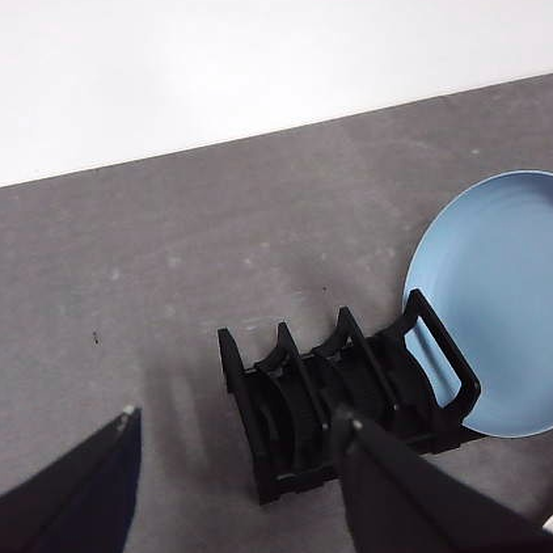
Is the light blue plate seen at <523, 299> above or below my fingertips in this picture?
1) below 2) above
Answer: 2)
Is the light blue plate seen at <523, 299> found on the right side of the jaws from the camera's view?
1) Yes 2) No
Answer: 1)
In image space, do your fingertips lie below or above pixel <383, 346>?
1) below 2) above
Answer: 1)
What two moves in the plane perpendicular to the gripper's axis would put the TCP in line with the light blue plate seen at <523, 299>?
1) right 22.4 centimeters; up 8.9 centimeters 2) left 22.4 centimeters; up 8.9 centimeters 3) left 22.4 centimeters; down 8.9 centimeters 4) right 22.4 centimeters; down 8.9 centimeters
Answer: 4)
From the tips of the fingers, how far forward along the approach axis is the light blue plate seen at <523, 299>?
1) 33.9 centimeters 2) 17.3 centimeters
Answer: 1)
